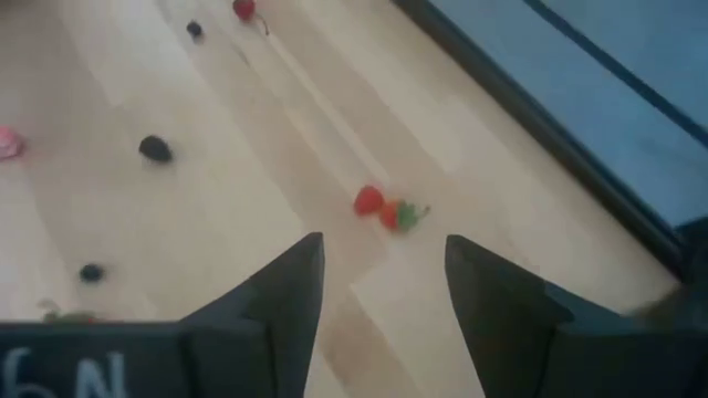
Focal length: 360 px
camera depth of the spot at (x=634, y=190)	0.336 m
camera-to-spot at (x=426, y=369) distance	0.280 m
the spot at (x=398, y=38) vs the spot at (x=268, y=251) nearer camera	The spot at (x=268, y=251)
3D dist the spot at (x=426, y=369) to the spot at (x=394, y=103)	0.250 m
the spot at (x=498, y=314) distance from lens	0.074 m
